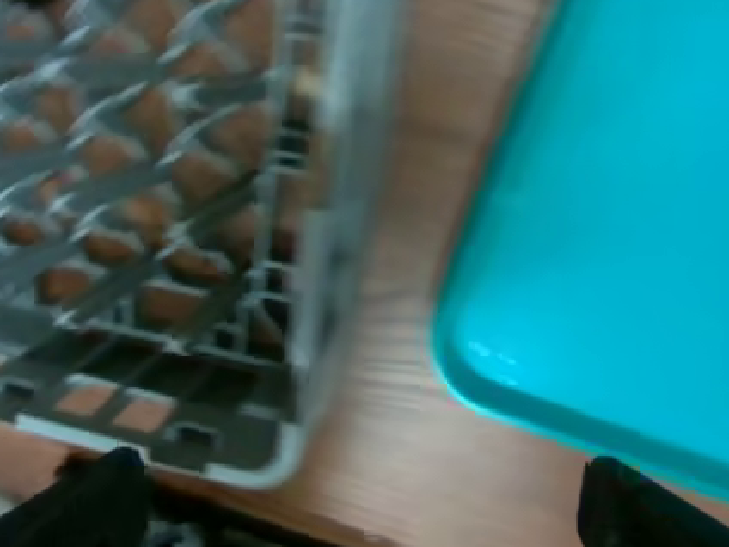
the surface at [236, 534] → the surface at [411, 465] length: 13.2 centimetres.
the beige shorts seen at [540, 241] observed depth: Not in the image.
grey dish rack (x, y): [74, 178]
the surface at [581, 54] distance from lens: 26.0 centimetres.
